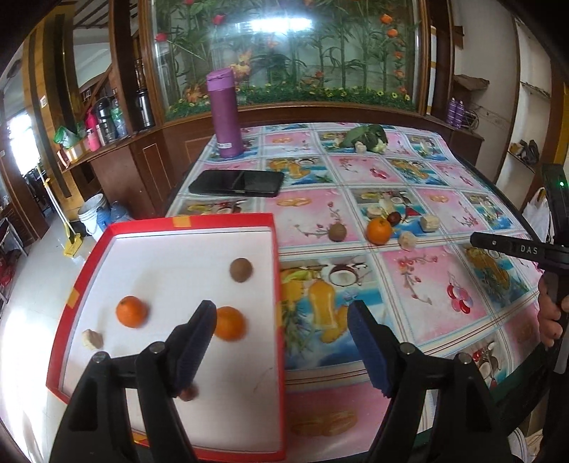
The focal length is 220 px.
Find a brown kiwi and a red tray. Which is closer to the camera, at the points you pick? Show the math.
Brown kiwi: pixel (241, 270), depth ≈ 22.4 cm
Red tray: pixel (277, 285), depth ≈ 20.1 cm
Depths: 20.1 < 22.4
Closer: red tray
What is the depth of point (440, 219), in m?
0.301
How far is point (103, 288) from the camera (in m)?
0.214
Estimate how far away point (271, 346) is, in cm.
18.4
